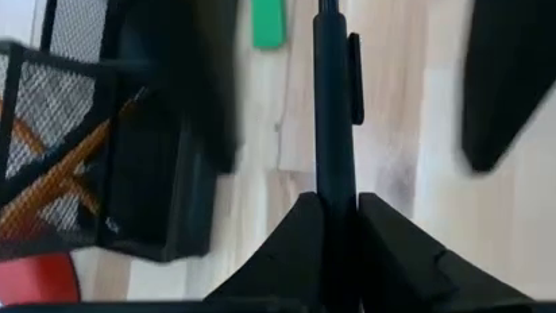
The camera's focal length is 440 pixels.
I'd like to know the distance between the black pen at pixel (335, 97) and the clip at pixel (355, 77). Use meters. A rough figure will do.
0.01 m
How far is the clip at pixel (355, 77) from where the picture was taken?
(a) 0.12 m
(b) 0.06 m
a
In this picture, how far from the camera is the green eraser at pixel (267, 10)?
(a) 0.48 m
(b) 0.93 m
(c) 0.25 m
(d) 1.78 m
c
